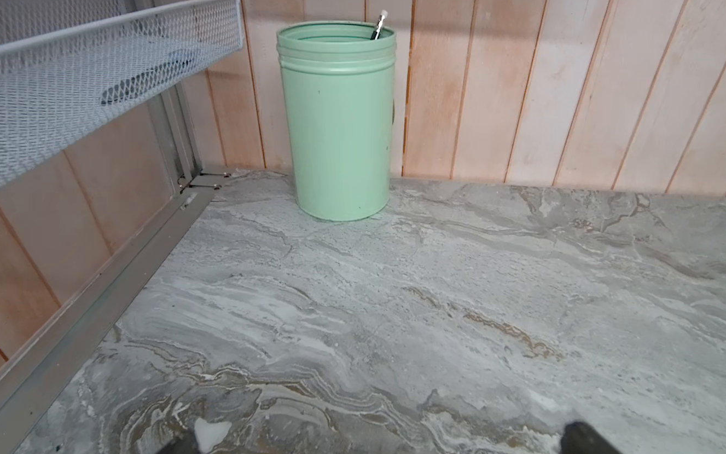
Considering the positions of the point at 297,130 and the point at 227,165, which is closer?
the point at 297,130

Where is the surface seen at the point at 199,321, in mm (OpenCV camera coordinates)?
(-121, 66, 280)

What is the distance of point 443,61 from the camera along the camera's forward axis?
406 mm

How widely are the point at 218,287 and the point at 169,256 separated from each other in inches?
2.76

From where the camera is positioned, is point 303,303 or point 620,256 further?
point 620,256

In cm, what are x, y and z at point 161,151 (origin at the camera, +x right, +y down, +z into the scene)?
(-22.8, -8.0, 43.1)

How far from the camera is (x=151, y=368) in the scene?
0.249m

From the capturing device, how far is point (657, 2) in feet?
1.165

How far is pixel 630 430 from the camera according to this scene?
20.8 centimetres

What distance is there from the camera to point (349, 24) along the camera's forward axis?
378 mm

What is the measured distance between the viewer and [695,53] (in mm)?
374

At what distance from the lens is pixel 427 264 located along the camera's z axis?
1.067ft

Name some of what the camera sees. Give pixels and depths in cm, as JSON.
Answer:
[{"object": "green cup", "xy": [337, 122], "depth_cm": 33.1}]

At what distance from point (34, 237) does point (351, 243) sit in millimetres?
247

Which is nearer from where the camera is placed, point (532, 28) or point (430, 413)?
point (430, 413)

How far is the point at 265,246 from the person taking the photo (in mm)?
351

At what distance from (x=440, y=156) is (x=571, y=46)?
0.577 ft

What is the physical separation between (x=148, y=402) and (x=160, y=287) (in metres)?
0.102
